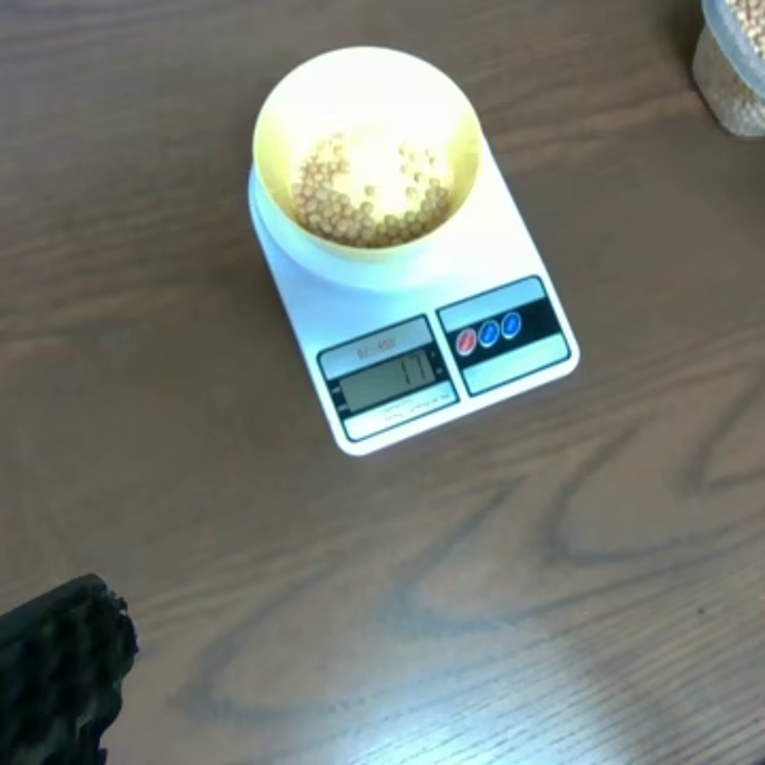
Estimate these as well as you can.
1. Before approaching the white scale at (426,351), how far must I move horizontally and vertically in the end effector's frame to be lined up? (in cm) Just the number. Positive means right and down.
-1.9, 8.6
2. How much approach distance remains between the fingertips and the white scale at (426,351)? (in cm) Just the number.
29.4
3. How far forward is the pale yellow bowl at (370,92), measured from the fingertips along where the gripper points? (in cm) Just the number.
34.3
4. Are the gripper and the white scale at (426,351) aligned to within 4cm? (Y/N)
N
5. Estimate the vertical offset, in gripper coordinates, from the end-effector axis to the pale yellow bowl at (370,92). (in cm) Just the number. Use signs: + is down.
-4.9
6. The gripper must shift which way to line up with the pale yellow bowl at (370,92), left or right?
left
